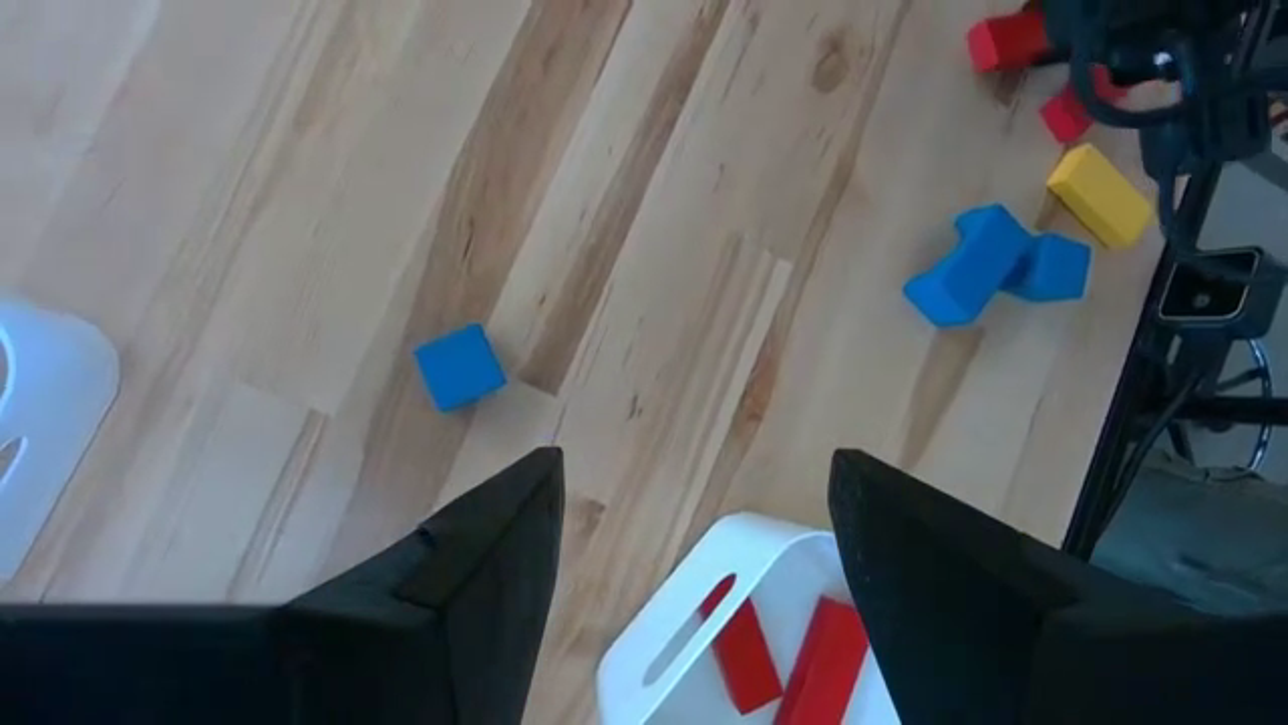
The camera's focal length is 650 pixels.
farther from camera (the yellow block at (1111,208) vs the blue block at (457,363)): yellow block
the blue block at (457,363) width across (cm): 3
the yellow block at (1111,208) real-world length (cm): 7
